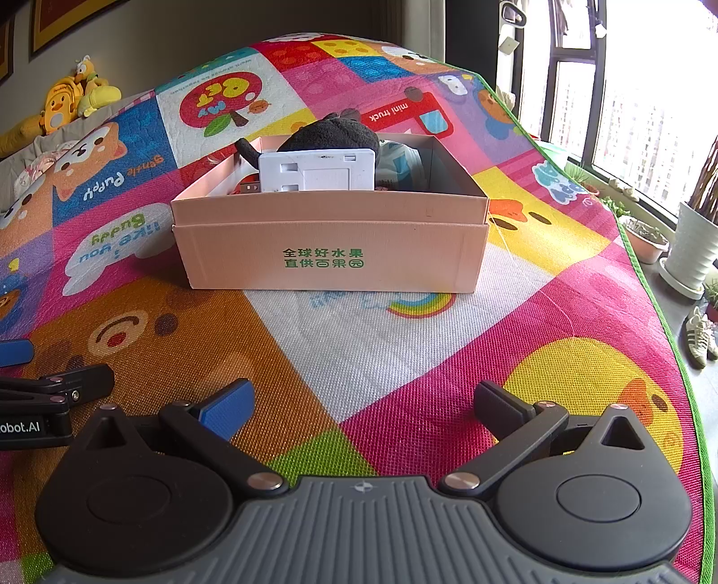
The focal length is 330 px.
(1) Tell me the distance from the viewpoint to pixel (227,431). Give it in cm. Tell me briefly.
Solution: The depth is 10.2cm.
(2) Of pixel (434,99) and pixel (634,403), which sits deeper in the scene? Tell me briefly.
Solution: Pixel (434,99) is the more distant one.
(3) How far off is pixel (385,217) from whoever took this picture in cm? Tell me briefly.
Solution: Estimated at 18.6cm.
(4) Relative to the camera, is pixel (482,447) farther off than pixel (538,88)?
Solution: No
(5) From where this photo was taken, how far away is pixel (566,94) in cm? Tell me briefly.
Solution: Somewhere near 212.5cm.
